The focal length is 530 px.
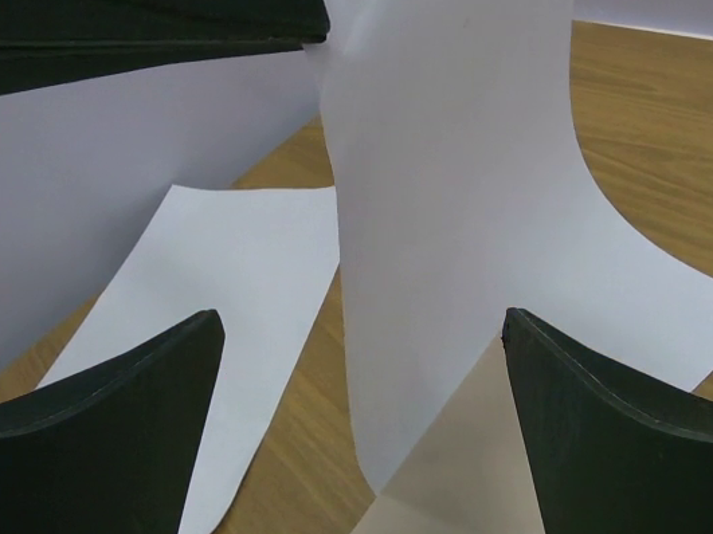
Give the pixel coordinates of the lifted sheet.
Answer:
[458,171]

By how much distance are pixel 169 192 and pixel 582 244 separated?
376 mm

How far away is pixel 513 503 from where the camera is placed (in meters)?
0.244

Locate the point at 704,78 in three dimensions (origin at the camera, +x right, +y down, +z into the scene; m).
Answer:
(0.260, -0.141, 0.374)

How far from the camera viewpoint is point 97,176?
0.466 meters

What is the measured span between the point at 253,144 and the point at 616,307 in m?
0.389

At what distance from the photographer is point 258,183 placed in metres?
0.480

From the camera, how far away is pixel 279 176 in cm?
47.5

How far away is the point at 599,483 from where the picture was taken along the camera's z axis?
0.085 metres

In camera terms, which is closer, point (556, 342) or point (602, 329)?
point (556, 342)

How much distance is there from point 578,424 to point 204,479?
266 millimetres

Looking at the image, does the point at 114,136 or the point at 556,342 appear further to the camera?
the point at 114,136

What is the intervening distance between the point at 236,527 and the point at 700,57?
0.460 metres

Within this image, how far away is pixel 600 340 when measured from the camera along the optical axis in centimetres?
27.7

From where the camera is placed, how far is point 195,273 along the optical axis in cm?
42.7

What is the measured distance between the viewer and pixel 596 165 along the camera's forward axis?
356 mm

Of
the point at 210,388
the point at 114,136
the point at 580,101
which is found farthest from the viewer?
the point at 114,136

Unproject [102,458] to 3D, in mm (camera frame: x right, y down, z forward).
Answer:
(-42, 32, 90)
